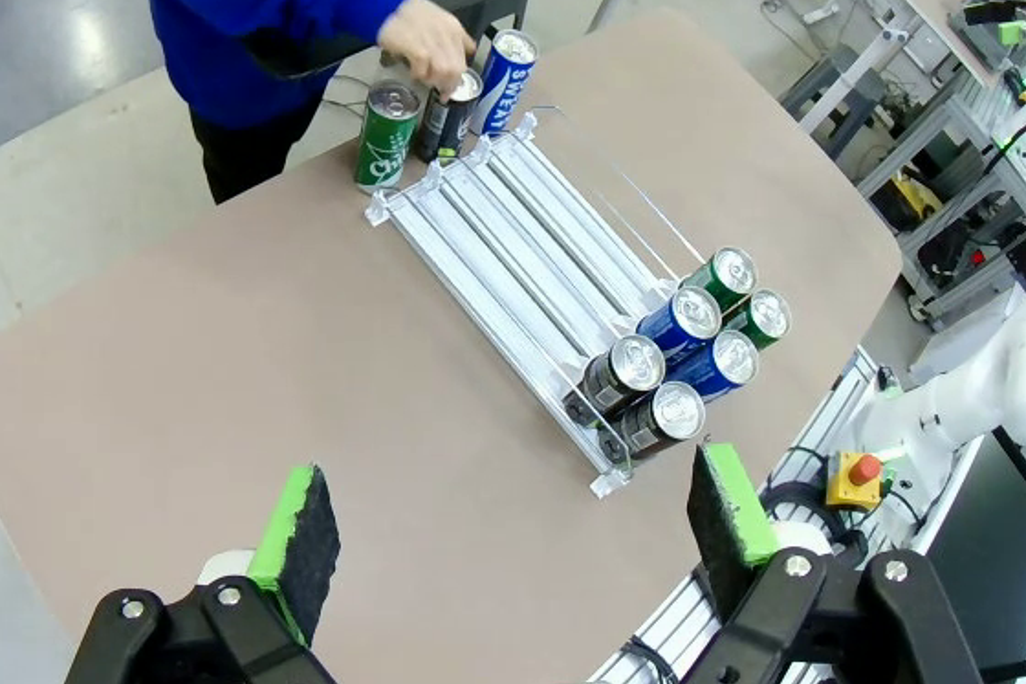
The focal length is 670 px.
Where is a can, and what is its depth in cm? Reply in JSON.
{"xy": [391, 110], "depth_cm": 60.6}
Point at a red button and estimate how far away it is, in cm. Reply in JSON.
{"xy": [867, 468], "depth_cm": 77.6}
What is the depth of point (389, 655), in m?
0.510
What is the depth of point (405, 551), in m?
0.556
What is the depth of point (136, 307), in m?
0.589
